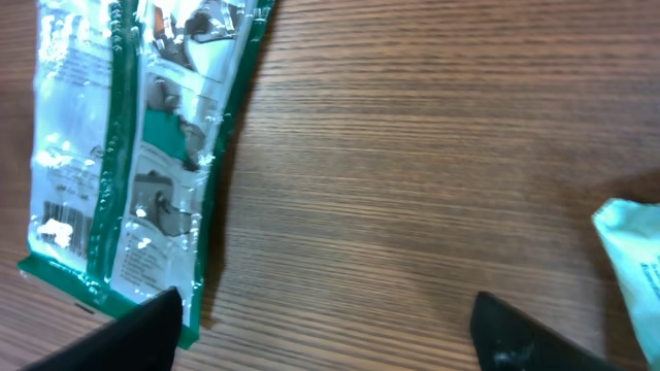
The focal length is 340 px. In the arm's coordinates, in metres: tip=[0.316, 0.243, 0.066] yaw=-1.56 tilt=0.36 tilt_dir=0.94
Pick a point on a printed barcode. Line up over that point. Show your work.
Printed barcode: pixel (58, 212)
Where the gripper would land: (371, 223)
Gap right in the picture ≈ -0.201 m
Gap up in the picture ≈ -0.010 m, after correcting for the viewing angle (in raw pixels, the point is above the landing spot)
Picture right, in the arm's axes = (cos(yaw), sin(yaw)) = (cos(-1.56), sin(-1.56)) = (0.011, -1.000)
Picture up, in the arm's axes = (-sin(yaw), cos(yaw)) = (1.000, 0.011)
Move = gap right · picture right + gap up · picture up = -0.201 · (0.011, -1.000) + (-0.010) · (1.000, 0.011) = (-0.012, 0.201) m
Goal = tip + move = (0.316, 0.243) + (-0.012, 0.201) = (0.304, 0.444) m
Distance to move = √((-0.012)² + 0.201²) = 0.201 m
Lined up already (within 0.02 m)? 0.201 ≥ 0.02, so no
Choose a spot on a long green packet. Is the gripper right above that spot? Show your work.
Long green packet: pixel (145, 61)
Where the gripper would land: (371, 223)
Gap right in the picture ≈ -0.117 m
Gap up in the picture ≈ 0.079 m
Picture right, in the arm's axes = (cos(yaw), sin(yaw)) = (cos(-1.56), sin(-1.56)) = (0.011, -1.000)
Picture up, in the arm's axes = (-sin(yaw), cos(yaw)) = (1.000, 0.011)
Move = gap right · picture right + gap up · picture up = -0.117 · (0.011, -1.000) + 0.079 · (1.000, 0.011) = (0.078, 0.118) m
Goal = tip + move = (0.316, 0.243) + (0.078, 0.118) = (0.394, 0.361) m
Distance to move = √(0.078² + 0.118²) = 0.141 m
Lined up (within 0.02 m)? 0.141 ≥ 0.02, so no
